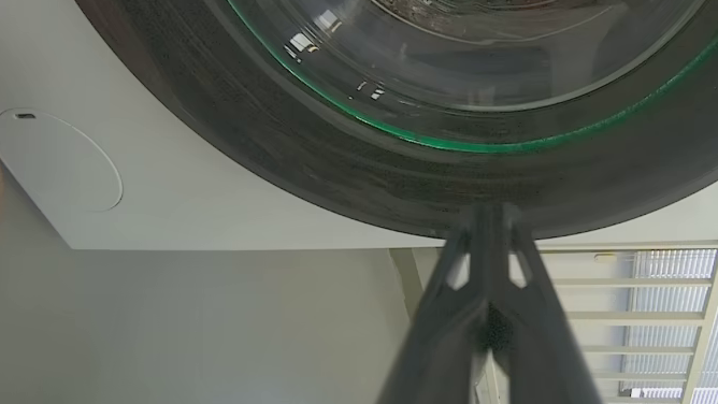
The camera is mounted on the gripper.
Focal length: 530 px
Q1. Between point (314, 146) and point (166, 135), which is further from where the shot was taken? Return JSON.
A1. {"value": "point (166, 135)"}

Q2. Point (297, 319) is less than 0.46 meters from camera, true? Return JSON.
A2. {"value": false}

Q3. How far away from the viewer does point (591, 270) sit? Give it in metres. A rough figure will do. Return JSON.
A3. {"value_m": 1.64}

Q4. From the camera's point of view, is point (41, 183) more than 0.42 meters away? Return JSON.
A4. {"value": true}

Q5. I want to know how far point (41, 183) is from point (166, 135). Give it in metres. A rough figure will do. Return JSON.
A5. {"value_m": 0.15}

